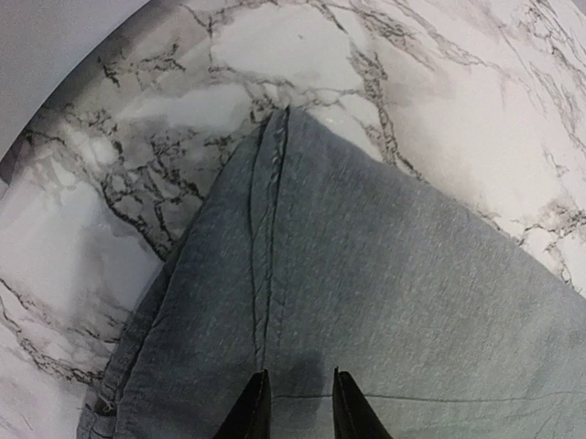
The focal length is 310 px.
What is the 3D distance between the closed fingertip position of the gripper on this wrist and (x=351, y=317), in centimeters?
3.2

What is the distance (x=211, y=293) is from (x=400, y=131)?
0.095 metres

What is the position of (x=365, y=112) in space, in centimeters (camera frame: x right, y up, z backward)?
(2.6, 4.4, -11.3)

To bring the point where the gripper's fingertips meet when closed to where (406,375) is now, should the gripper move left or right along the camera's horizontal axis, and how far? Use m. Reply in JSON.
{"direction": "right", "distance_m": 0.045}

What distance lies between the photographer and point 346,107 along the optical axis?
11.1 cm

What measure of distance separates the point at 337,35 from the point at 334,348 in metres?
0.124

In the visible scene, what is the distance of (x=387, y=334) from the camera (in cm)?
11.4

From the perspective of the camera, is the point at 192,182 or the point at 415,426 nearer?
the point at 192,182

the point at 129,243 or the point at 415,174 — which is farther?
the point at 415,174

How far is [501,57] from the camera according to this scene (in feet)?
0.432

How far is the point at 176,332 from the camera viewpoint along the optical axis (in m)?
0.097

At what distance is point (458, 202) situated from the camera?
0.407 ft

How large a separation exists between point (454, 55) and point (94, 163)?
6.45 inches

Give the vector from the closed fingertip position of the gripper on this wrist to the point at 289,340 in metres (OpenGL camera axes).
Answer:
(-0.004, 0.012, -0.013)

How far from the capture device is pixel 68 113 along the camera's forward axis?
3.41 inches

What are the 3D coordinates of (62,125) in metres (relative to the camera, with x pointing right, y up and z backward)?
(-0.087, 0.037, -0.086)

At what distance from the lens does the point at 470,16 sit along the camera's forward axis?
0.126 m

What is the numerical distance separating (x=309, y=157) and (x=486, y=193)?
0.292 ft

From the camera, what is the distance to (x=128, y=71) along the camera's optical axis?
91 mm

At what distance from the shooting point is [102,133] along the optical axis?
0.090m

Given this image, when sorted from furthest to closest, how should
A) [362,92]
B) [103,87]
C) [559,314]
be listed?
[559,314], [362,92], [103,87]

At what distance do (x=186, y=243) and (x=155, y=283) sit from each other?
0.018 metres

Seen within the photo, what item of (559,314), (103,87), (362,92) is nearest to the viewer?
(103,87)

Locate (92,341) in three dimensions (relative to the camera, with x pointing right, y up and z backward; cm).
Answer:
(-7.7, -4.3, -9.1)

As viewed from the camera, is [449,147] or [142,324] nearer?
[142,324]

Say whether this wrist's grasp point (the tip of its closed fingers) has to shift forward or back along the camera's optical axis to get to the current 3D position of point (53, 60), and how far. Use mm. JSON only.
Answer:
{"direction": "back", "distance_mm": 35}
